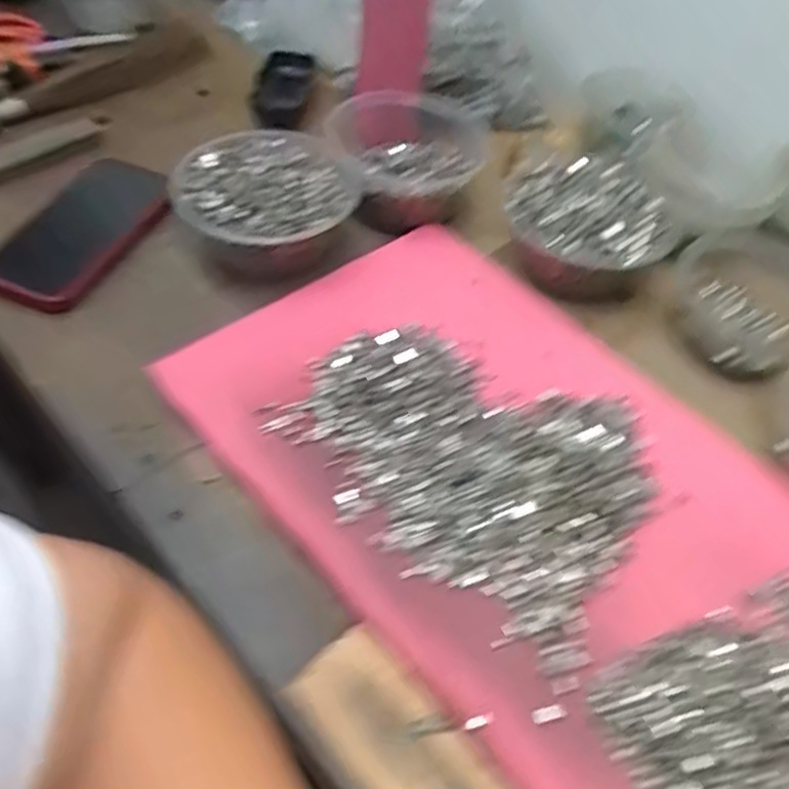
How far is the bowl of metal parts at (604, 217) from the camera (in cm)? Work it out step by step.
Edges: (510, 232), (683, 232)
Physical span ≈ 14.2 cm
Span in the image = 683 - 510 = 173 px
Focal length ≈ 720 px
Depth = focal length · physical span / span in the image = 720 · 14.2 / 173 = 59.1 cm
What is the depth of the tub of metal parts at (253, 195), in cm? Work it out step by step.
Edges: (169, 198), (361, 198)
Physical span ≈ 15.0 cm
Span in the image = 361 - 169 = 192 px
Depth = focal length · physical span / span in the image = 720 · 15.0 / 192 = 56.2 cm
